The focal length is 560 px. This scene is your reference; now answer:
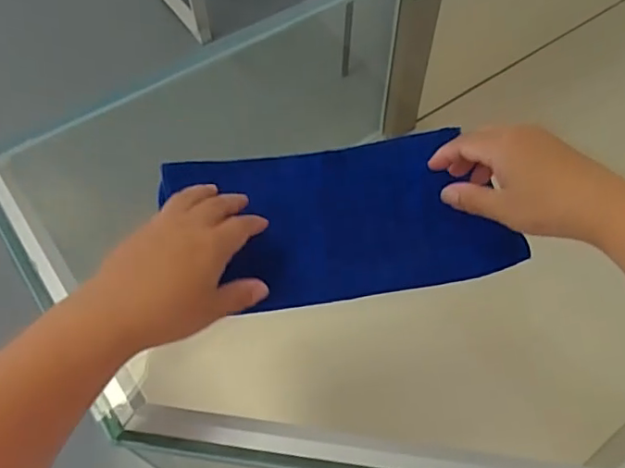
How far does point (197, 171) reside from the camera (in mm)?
469

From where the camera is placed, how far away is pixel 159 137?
1892mm

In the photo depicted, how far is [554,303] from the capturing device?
0.605m

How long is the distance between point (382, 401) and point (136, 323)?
0.477 m

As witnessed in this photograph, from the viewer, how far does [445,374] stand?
2.257 ft

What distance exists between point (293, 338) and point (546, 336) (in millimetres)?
310

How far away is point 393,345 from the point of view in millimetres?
724

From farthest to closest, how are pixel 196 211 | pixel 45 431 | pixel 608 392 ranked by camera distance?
pixel 608 392
pixel 196 211
pixel 45 431

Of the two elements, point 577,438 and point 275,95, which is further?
point 275,95

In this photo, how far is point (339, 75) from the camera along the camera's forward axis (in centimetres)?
185.3

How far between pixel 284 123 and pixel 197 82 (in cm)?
31.6

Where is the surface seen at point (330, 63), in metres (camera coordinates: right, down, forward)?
(0.058, -0.559, 1.838)

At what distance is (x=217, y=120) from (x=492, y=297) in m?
1.437

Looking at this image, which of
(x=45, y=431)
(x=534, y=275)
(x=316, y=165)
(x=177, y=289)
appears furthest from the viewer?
(x=534, y=275)

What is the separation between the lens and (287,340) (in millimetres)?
735

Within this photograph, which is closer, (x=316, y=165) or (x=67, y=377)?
(x=67, y=377)

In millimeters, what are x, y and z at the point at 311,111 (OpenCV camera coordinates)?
(-3, -420, 1921)

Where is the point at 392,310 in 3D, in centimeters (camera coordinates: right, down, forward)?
(10.4, 9.9, 72.7)

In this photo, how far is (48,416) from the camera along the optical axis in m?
0.290

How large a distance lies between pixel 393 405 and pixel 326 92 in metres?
1.361

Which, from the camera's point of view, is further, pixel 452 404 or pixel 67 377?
pixel 452 404

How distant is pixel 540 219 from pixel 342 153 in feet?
0.629

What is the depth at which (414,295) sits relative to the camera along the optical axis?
0.714 meters
